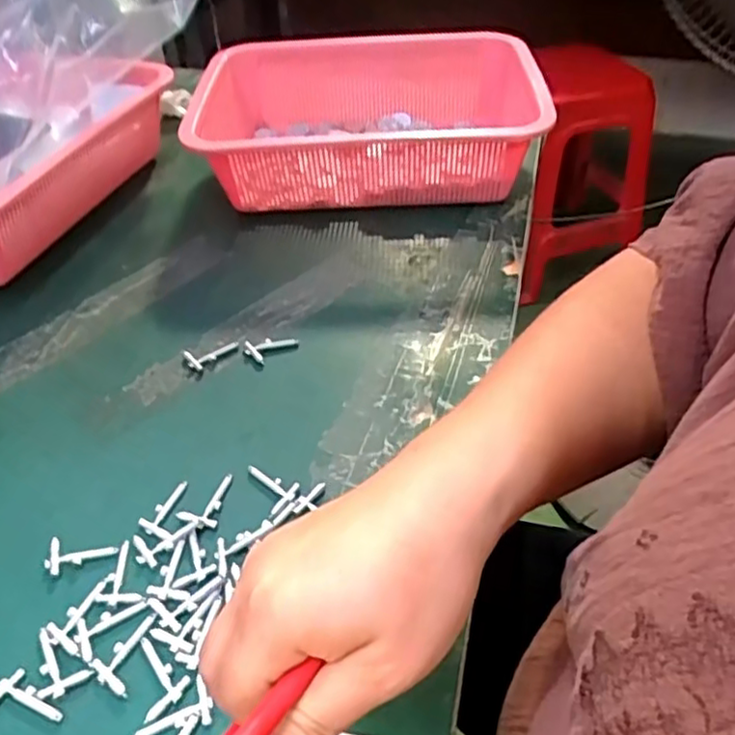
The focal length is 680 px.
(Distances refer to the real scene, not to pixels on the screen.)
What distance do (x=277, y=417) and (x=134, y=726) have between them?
18.5 cm

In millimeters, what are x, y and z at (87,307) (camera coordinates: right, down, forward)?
(-212, -46, 513)

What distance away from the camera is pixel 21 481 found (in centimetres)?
39.9

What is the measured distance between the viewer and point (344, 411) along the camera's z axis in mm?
430

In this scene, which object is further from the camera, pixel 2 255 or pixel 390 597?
pixel 2 255

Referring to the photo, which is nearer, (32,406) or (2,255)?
(32,406)

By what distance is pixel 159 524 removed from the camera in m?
0.371

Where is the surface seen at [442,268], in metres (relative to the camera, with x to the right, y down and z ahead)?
(0.058, -0.076, 0.522)

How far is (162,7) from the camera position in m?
0.586

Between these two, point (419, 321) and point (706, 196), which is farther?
point (419, 321)

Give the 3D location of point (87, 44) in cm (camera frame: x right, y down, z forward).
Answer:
(-23.1, -26.6, 55.7)

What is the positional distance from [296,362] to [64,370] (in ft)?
0.532

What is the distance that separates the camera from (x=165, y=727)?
0.969 feet

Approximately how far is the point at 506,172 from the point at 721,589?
0.434 m

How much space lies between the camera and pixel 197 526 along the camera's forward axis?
36.8 centimetres

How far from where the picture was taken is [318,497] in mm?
379

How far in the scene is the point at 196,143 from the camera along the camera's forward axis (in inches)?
20.64

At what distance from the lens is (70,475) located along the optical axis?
401 mm

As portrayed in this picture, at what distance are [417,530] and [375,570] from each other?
0.063ft

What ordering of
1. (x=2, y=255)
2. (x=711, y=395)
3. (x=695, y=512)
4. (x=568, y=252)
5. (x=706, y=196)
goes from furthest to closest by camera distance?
(x=568, y=252), (x=2, y=255), (x=706, y=196), (x=711, y=395), (x=695, y=512)

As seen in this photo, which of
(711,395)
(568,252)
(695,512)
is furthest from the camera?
(568,252)

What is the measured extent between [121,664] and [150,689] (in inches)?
0.84

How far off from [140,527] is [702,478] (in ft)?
0.938
